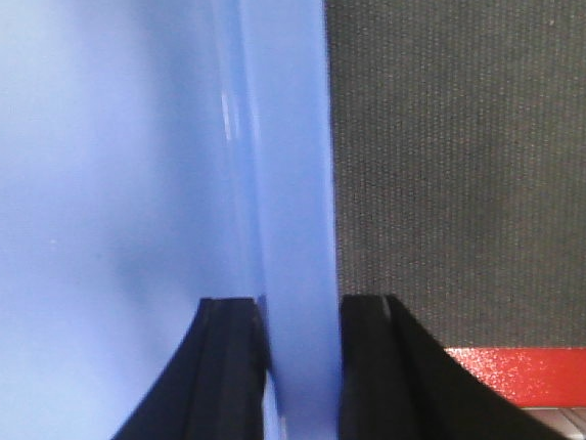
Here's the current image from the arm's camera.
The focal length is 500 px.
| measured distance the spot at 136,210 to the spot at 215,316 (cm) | 5.8 |
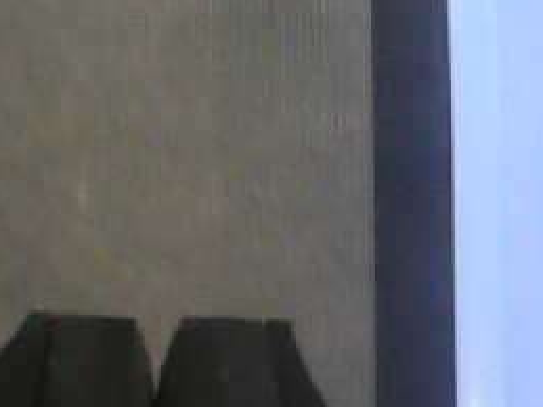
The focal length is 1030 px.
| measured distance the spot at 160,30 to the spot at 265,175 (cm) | 5.3 |
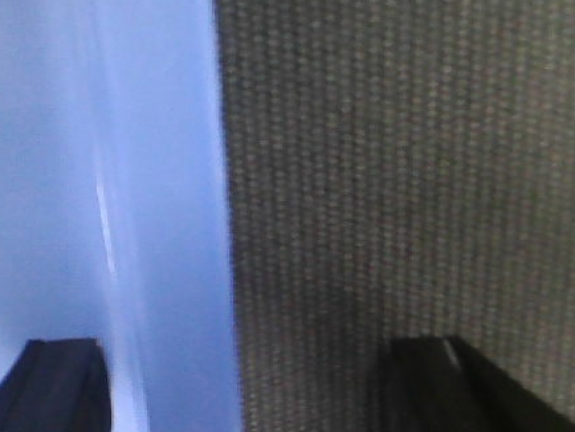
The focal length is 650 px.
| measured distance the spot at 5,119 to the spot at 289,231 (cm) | 5.2 |
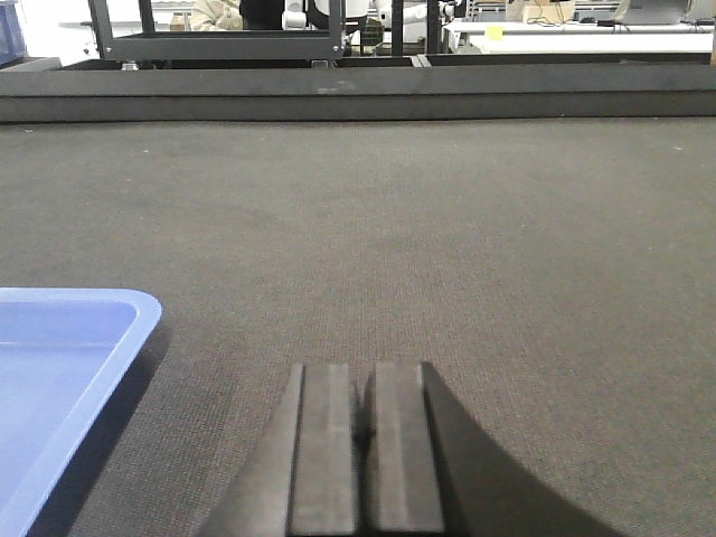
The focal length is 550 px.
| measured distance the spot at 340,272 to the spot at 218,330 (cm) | 11.8 |
